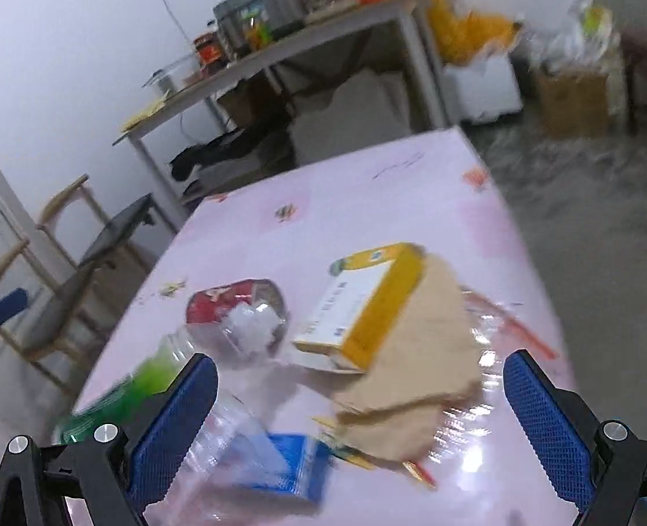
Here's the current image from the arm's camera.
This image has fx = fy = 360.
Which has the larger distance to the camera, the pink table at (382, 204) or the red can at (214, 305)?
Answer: the pink table
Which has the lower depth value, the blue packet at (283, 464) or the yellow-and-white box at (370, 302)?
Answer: the blue packet
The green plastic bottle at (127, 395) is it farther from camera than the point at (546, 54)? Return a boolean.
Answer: false
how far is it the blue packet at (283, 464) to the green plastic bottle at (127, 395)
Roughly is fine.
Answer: ~5 inches
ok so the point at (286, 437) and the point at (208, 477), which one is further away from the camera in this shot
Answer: the point at (286, 437)
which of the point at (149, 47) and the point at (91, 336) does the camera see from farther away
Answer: the point at (149, 47)
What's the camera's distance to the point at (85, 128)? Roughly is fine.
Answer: ~57 inches
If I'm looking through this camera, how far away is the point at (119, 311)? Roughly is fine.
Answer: ~54 inches
